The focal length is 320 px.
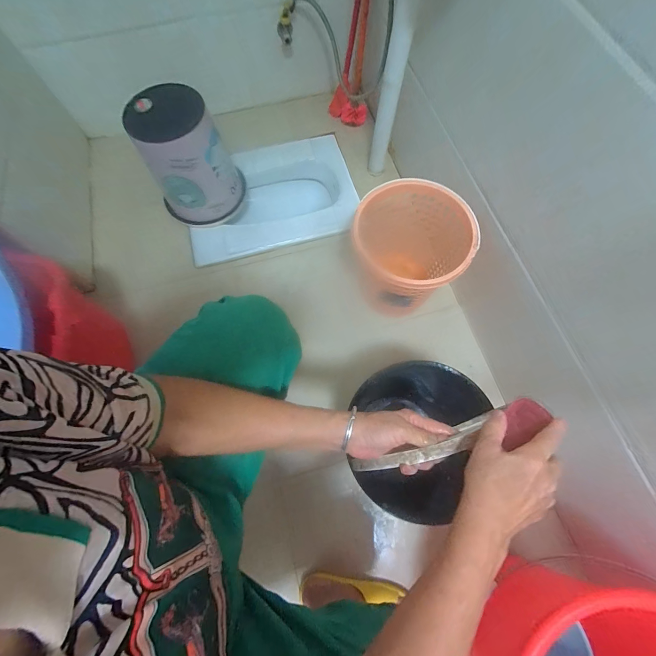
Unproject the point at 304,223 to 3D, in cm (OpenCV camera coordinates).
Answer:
(-7.4, -33.3, 101.2)

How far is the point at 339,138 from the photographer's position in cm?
119.9

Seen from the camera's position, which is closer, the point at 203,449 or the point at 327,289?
the point at 203,449

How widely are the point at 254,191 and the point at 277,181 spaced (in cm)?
9.3

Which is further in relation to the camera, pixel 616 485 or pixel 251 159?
pixel 251 159

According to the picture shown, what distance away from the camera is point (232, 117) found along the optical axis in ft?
4.108

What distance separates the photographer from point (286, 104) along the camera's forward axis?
1278 millimetres

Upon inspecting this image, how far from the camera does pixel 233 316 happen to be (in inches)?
15.30

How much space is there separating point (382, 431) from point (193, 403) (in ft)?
0.679

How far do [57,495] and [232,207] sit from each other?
0.945 m

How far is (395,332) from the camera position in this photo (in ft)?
2.761

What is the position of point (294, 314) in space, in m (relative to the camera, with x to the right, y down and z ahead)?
(-0.095, -0.039, 0.896)

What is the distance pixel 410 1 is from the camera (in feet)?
2.204

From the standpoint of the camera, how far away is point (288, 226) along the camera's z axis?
1.007 metres

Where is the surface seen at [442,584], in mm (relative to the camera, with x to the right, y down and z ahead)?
(92, 207, 257)

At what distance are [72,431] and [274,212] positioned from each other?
1105 mm

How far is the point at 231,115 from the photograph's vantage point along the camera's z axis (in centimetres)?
125.1

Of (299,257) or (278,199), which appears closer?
(299,257)

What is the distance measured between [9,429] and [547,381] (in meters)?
0.830

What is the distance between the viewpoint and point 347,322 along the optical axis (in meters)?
0.879

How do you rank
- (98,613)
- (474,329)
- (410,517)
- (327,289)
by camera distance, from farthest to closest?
1. (327,289)
2. (474,329)
3. (410,517)
4. (98,613)

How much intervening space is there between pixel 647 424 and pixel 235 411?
1.973 feet

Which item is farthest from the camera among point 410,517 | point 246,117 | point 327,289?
point 246,117
